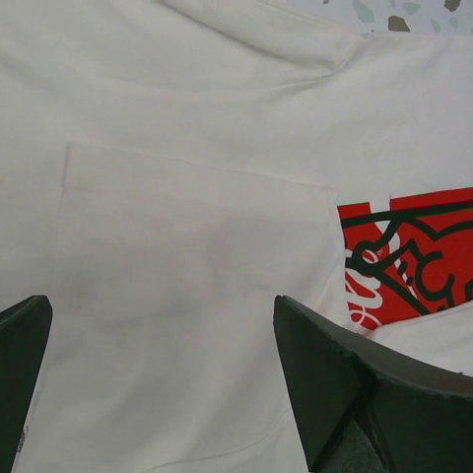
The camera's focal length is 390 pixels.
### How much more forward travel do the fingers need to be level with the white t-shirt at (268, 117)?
15 cm forward.

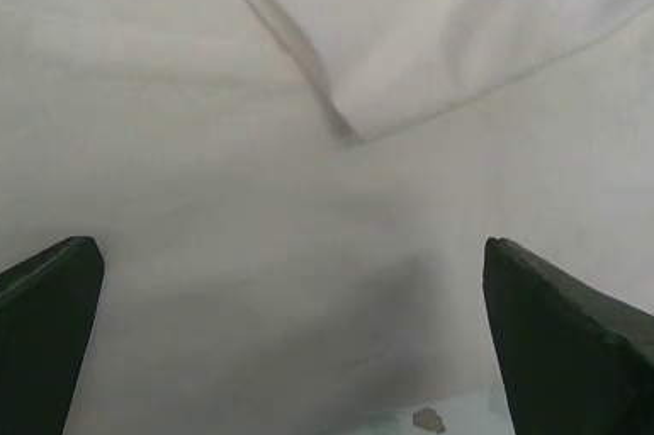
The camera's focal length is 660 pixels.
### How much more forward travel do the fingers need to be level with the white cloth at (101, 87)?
3 cm forward.

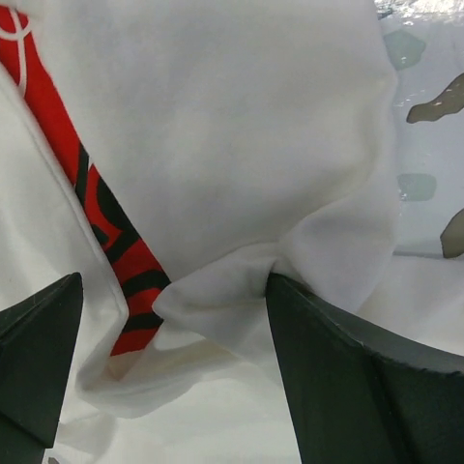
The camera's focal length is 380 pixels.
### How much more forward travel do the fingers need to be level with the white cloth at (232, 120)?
3 cm forward.

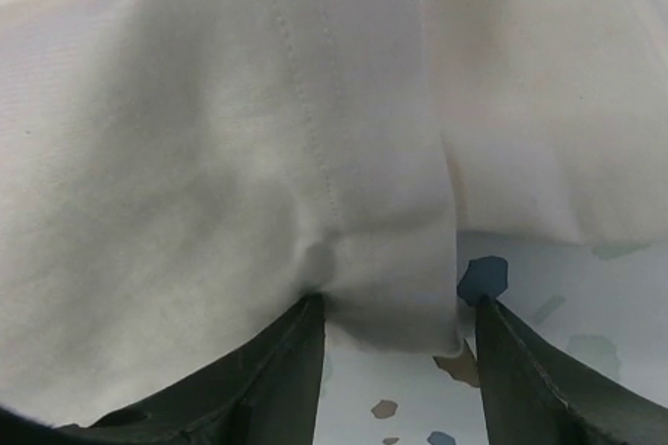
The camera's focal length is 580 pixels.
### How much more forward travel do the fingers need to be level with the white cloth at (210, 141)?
1 cm forward.

